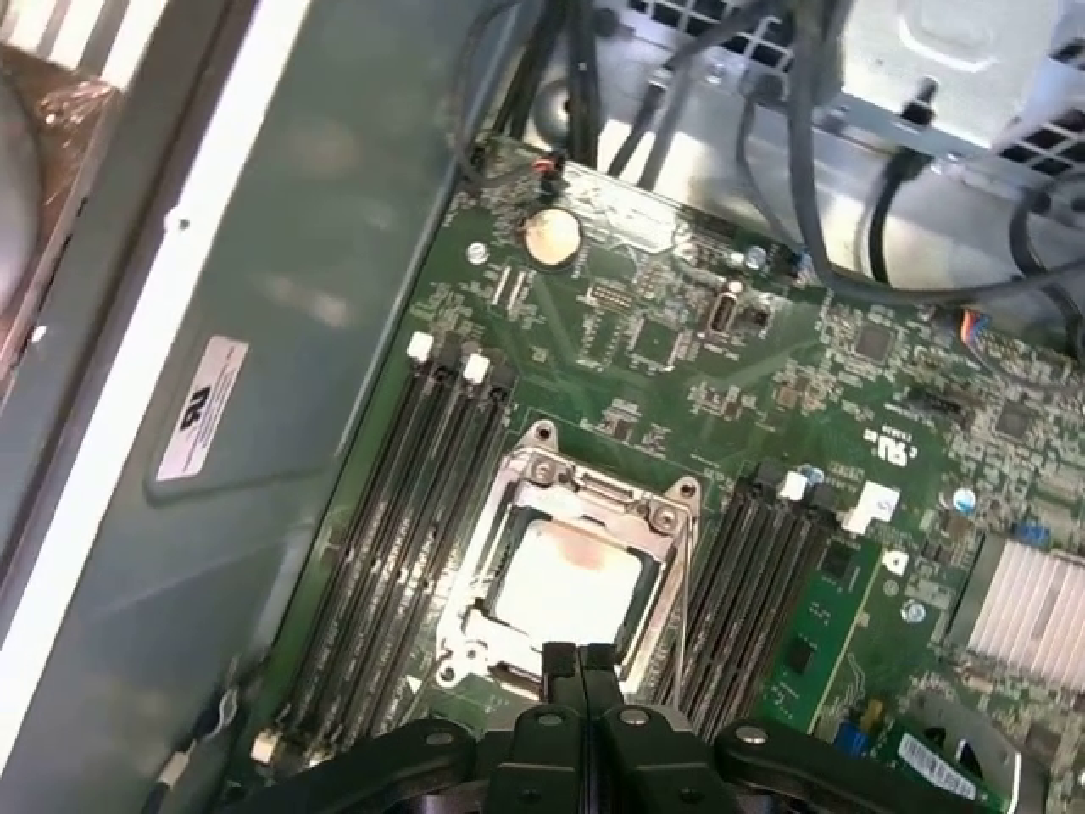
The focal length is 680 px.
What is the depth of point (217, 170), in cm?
9.6
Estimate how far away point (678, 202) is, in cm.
24.5
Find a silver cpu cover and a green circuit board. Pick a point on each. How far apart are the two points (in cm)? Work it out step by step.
Silver cpu cover: pixel (578, 551), depth ~ 23.5 cm
Green circuit board: pixel (856, 394), depth ~ 24.3 cm
Offset in the image plane ~ 11.6 cm
Depth offset = 24.3 - 23.5 = 0.8 cm
Total distance = sqrt(offset in the image plane**2 + depth offset**2) = sqrt(11.6**2 + 0.8**2) = 11.6 cm
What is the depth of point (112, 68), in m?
0.27
